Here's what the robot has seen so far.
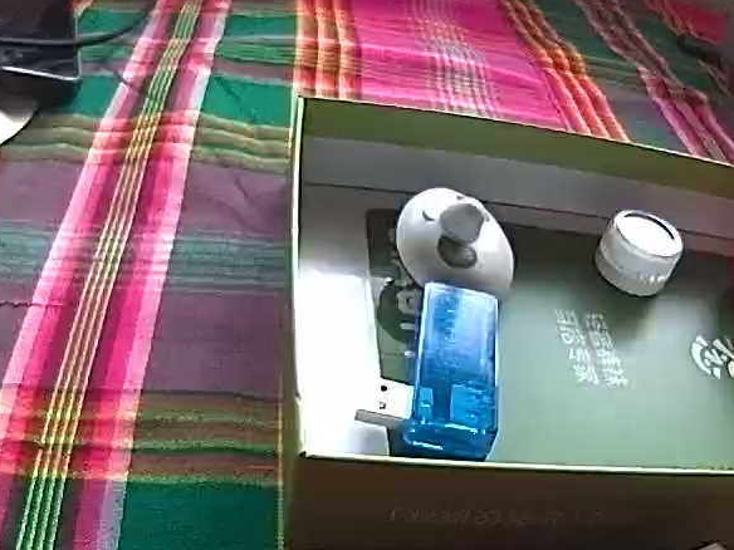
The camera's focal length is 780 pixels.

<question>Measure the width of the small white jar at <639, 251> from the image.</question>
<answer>About 1.1 in.</answer>
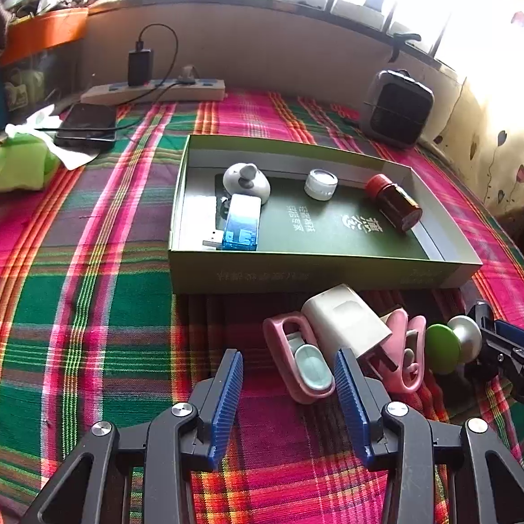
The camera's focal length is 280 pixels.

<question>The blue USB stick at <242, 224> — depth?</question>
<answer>About 6.8 in.</answer>
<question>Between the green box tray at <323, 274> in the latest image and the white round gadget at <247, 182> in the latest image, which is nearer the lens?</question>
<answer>The green box tray.</answer>
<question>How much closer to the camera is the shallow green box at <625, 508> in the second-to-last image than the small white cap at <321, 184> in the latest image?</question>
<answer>2.3 in.</answer>
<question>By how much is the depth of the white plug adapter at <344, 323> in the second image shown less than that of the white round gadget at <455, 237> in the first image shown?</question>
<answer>3.7 in.</answer>
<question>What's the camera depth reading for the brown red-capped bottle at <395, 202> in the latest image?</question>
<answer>About 9.1 in.</answer>
